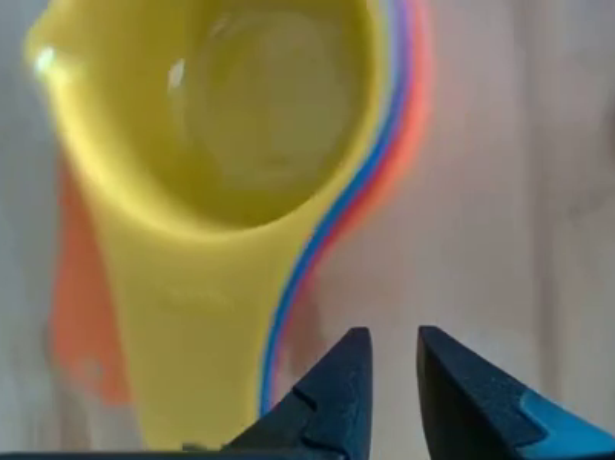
Question: For the tool to point directly at the yellow cup, does it move up or down in the camera picture?
Answer: up

Question: Lateral shift needed to align the end effector with the yellow cup (centimetres)?
Answer: left 5.4 centimeters

Question: Is the gripper going to be short of the yellow cup even after moving 4 centimeters in the direction it points? Return a boolean.
Answer: true

